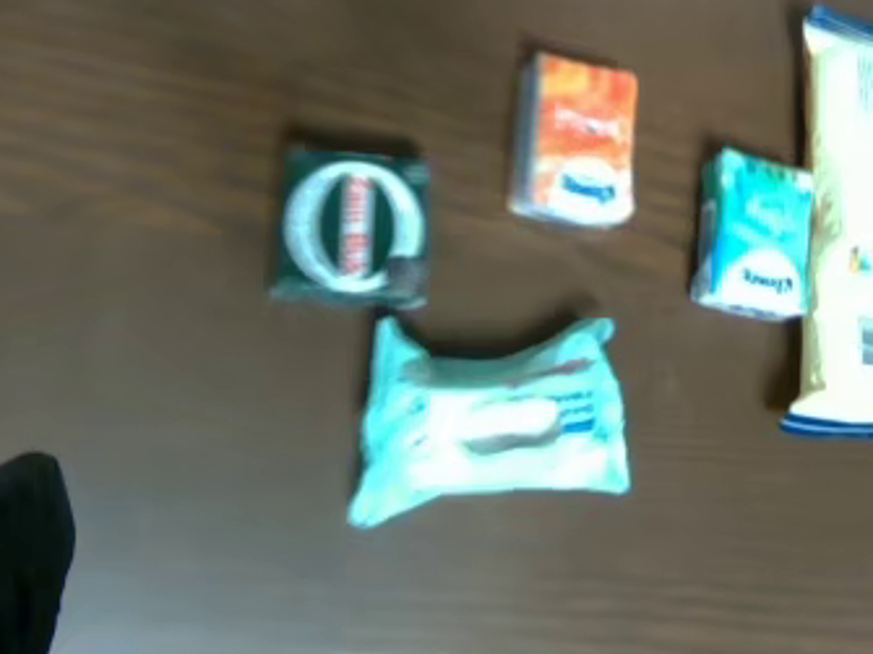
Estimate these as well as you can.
**Question:** Current distance from fingertips to the green packet at (353, 214) in millimeters?
**Answer:** 269 mm

**Question:** Distance, please: fingertips to the red-orange packet at (572, 136). In millimeters, please.
**Answer:** 301 mm

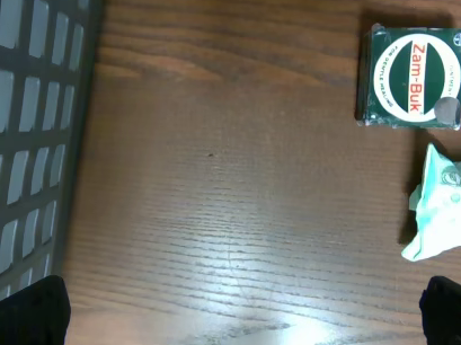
**Question:** Current distance from fingertips to the green Zam-Buk tin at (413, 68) in millimeters?
**Answer:** 200 mm

